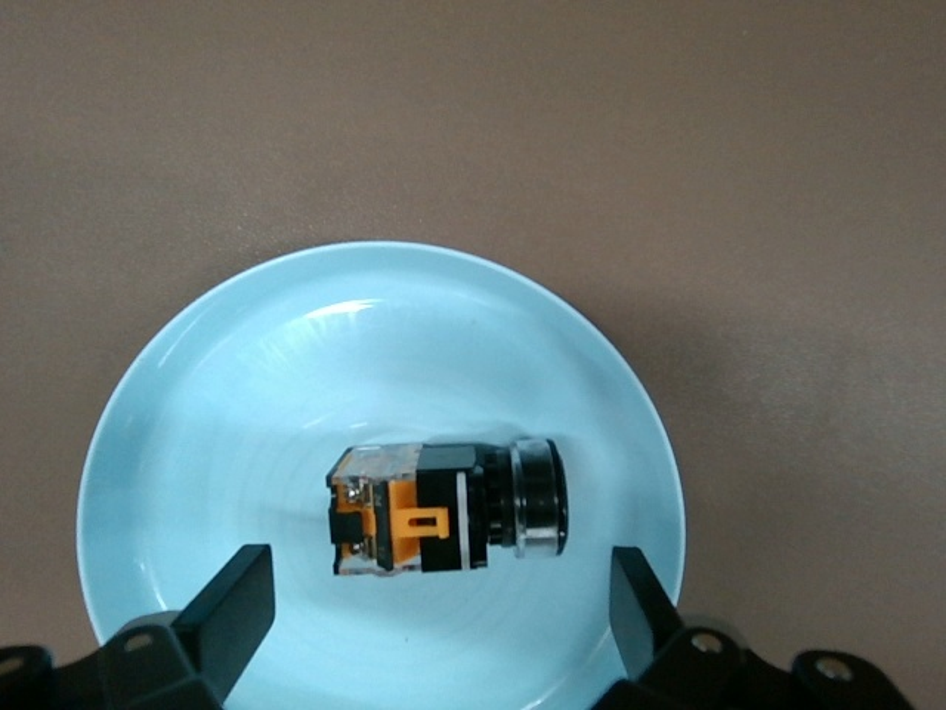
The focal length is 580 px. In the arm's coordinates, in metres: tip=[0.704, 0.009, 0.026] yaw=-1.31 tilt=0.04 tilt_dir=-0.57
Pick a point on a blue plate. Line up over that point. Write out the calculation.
Blue plate: at (340, 346)
Spot straight below the gripper: (441, 578)
Offset right in the picture ≈ -0.031 m
Offset up in the picture ≈ 0.066 m
Picture right, in the arm's axes = (cos(yaw), sin(yaw)) = (cos(-1.31), sin(-1.31)) = (0.258, -0.966)
Picture up, in the arm's axes = (-sin(yaw), cos(yaw)) = (0.966, 0.258)
Move = offset right × picture right + offset up × picture up = -0.031 × (0.258, -0.966) + 0.066 × (0.966, 0.258) = (0.056, 0.047) m
New position = tip + move = (0.704, 0.009) + (0.056, 0.047) = (0.760, 0.056) m
Distance to move = √(0.056² + 0.047²) = 0.073 m
Lined up before the move (within 0.02 m)? 0.073 ≥ 0.02, so no
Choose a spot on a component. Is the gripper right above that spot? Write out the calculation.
Component: at (416, 506)
Spot straight below the gripper: (441, 578)
Offset right in the picture ≈ -0.006 m
Offset up in the picture ≈ 0.022 m
Picture right, in the arm's axes = (cos(yaw), sin(yaw)) = (cos(-1.31), sin(-1.31)) = (0.258, -0.966)
Picture up, in the arm's axes = (-sin(yaw), cos(yaw)) = (0.966, 0.258)
Move = offset right × picture right + offset up × picture up = -0.006 × (0.258, -0.966) + 0.022 × (0.966, 0.258) = (0.020, 0.011) m
New position = tip + move = (0.704, 0.009) + (0.020, 0.011) = (0.724, 0.020) m
Distance to move = √(0.020² + 0.011²) = 0.023 m
Lined up (within 0.02 m)? 0.023 ≥ 0.02, so no
